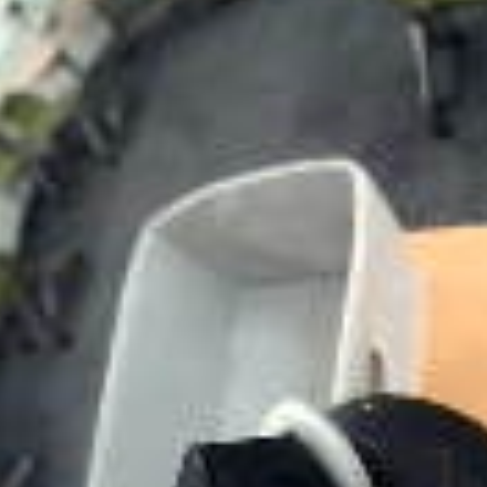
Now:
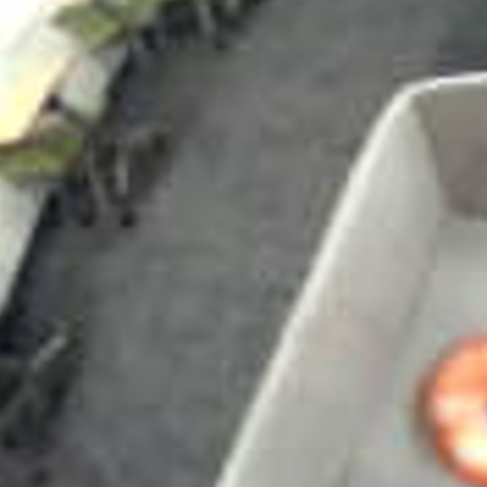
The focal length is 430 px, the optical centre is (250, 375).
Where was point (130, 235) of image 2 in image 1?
[70, 354]
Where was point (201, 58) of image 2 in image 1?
[97, 175]
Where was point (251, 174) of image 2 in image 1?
hidden
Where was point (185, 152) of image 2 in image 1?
[101, 265]
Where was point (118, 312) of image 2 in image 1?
[71, 426]
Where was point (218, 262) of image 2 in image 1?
hidden
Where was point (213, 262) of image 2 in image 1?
hidden
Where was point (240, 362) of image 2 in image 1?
hidden
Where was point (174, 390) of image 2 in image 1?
hidden
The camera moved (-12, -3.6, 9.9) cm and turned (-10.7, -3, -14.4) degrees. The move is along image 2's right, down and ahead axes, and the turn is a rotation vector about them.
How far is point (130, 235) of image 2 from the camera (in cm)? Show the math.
Same point in image 1: (70, 354)
Lens distortion: too large to triangulate
Depth by eye ≈ 146.5 cm
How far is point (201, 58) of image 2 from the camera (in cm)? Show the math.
Same point in image 1: (97, 175)
Lens distortion: too large to triangulate
Depth by eye ≈ 153.8 cm
